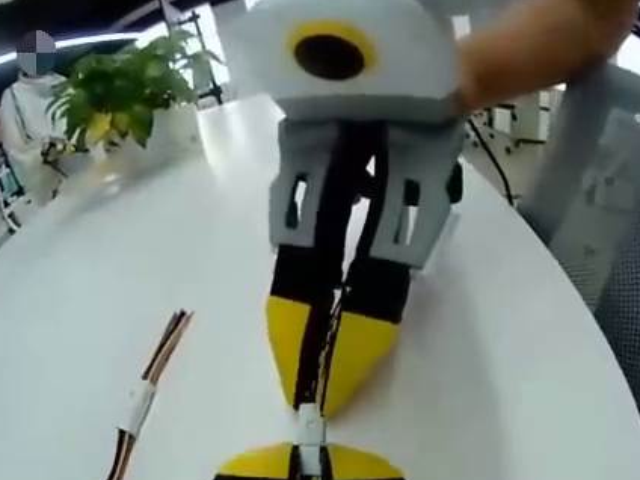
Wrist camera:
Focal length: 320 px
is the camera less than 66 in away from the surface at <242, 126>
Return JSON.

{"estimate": true}

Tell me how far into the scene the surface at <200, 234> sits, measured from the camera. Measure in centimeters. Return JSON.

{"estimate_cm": 30.1}

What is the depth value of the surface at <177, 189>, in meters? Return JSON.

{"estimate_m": 0.449}

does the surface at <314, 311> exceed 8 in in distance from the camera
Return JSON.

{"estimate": false}

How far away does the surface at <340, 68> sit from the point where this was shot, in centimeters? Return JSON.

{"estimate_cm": 9.8}

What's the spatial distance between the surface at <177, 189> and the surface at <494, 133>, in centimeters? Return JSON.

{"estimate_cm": 371.0}

